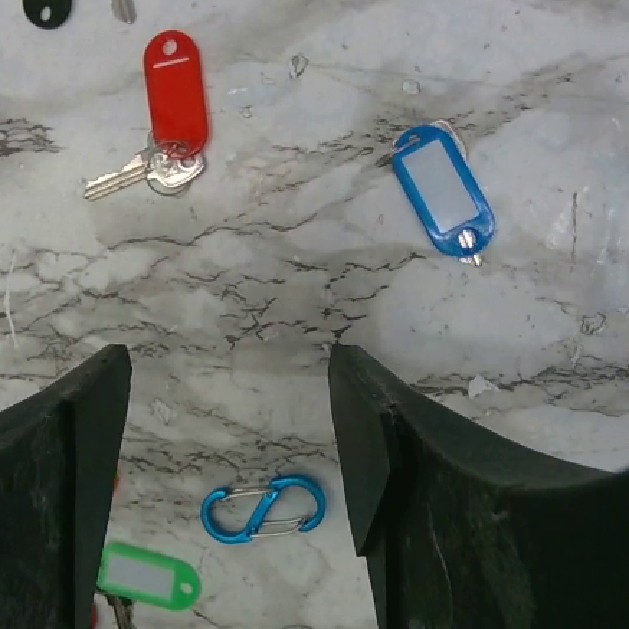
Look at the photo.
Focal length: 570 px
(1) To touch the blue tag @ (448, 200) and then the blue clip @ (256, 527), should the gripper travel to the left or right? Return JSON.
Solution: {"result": "left"}
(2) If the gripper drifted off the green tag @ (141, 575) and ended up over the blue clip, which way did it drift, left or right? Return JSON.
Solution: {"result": "right"}
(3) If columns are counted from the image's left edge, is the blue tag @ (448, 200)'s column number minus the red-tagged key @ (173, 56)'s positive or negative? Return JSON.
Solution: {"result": "positive"}
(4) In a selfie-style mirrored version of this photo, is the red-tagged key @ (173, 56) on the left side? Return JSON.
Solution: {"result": "no"}
